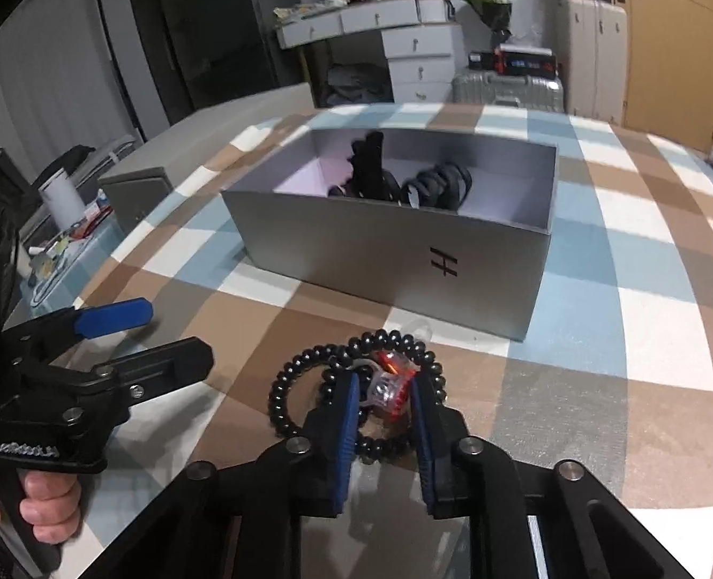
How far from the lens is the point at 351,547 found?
9.6 cm

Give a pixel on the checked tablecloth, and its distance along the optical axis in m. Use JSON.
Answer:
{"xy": [645, 299], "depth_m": 0.136}

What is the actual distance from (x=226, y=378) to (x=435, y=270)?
121mm

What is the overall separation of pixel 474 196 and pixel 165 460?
0.797 feet

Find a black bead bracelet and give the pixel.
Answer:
(420, 352)

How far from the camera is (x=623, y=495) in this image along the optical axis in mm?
78

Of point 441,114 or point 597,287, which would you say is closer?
point 597,287

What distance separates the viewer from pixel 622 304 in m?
0.14

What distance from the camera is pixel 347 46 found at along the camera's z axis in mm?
1686

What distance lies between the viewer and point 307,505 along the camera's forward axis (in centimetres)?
6.5

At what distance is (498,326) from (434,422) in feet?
0.24

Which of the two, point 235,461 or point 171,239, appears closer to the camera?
point 235,461

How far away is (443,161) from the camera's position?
0.20 m

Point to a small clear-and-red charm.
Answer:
(391, 388)

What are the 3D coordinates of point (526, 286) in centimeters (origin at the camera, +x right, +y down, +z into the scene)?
(6.7, -0.1, 11.8)

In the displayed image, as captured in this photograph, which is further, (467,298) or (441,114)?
(441,114)

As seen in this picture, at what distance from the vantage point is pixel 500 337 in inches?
5.76

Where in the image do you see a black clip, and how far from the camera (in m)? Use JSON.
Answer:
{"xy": [372, 165], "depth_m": 0.169}

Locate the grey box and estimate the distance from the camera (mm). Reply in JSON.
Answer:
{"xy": [404, 267], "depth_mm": 148}

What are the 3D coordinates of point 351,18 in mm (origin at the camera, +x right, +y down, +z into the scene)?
(-60, -1321, 1211)

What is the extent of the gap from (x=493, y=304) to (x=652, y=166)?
31.5cm

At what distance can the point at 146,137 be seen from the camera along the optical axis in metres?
2.42
